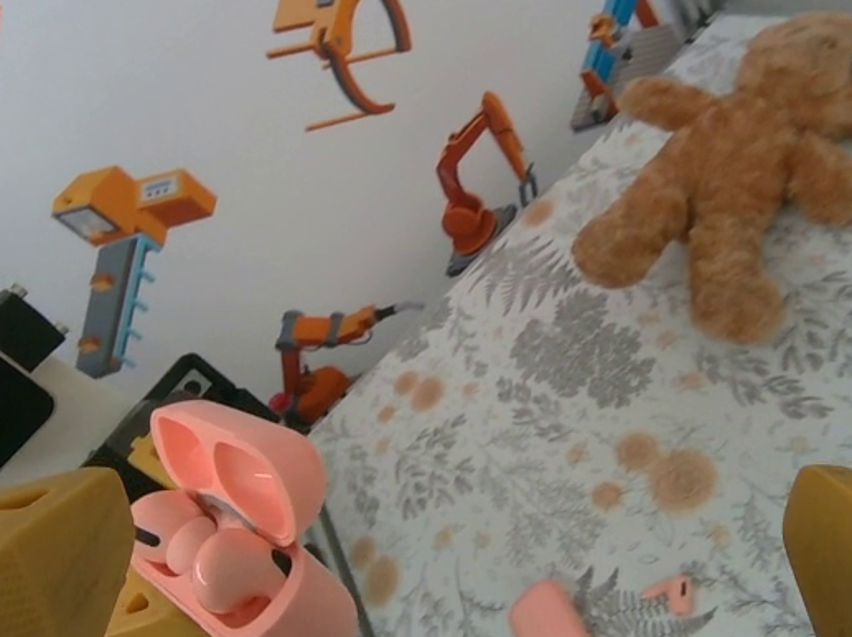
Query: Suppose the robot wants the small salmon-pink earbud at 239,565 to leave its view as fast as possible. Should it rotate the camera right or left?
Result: Right
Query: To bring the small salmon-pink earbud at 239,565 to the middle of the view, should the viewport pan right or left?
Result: Left
